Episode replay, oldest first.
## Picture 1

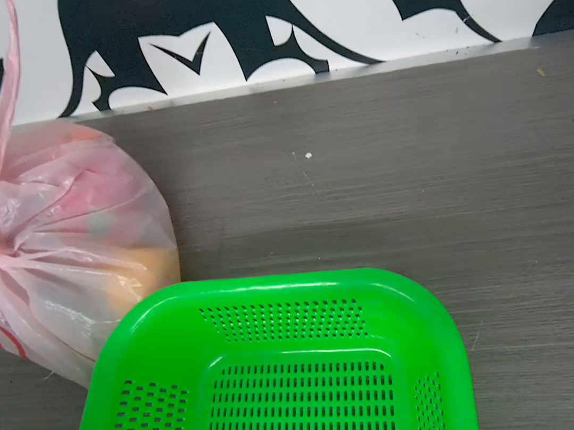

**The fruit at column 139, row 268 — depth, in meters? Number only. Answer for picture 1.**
0.336

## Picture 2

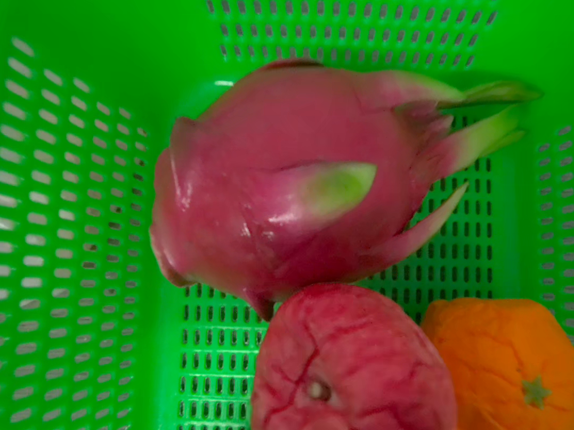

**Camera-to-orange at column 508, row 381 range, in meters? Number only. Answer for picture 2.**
0.116

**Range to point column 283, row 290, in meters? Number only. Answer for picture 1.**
0.267

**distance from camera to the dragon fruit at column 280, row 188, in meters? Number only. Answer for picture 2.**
0.114

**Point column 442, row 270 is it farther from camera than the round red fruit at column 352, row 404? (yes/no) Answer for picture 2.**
yes

